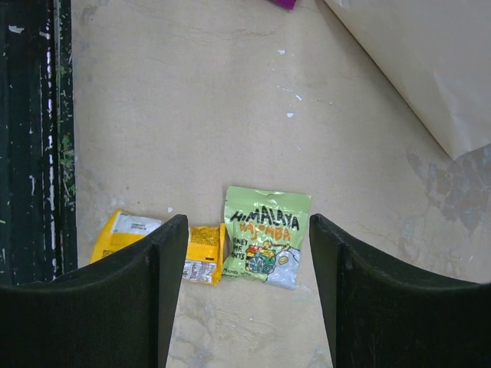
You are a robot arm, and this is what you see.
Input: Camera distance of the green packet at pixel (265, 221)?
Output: 31.4 cm
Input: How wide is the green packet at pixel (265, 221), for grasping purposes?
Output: 7.9 cm
